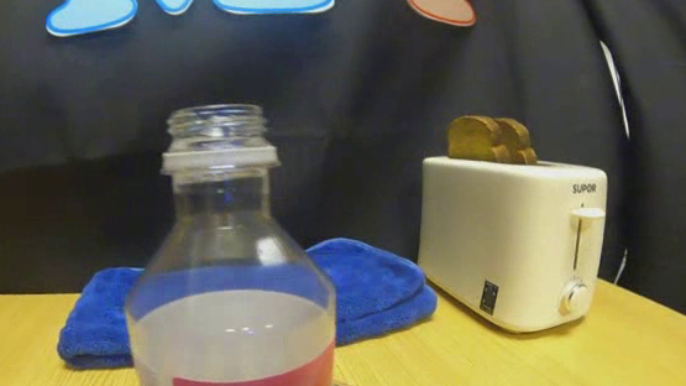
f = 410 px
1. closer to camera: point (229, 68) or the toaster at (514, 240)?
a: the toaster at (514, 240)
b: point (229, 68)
a
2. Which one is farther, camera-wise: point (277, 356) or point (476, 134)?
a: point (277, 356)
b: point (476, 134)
b
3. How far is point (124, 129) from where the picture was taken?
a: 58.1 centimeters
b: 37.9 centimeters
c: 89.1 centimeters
b
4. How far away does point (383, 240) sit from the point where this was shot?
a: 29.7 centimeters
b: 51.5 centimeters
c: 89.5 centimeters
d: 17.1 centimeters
b
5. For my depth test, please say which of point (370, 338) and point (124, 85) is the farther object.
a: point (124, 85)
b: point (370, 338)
a
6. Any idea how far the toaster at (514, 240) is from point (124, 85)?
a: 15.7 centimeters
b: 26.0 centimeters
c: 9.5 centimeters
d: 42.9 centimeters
d
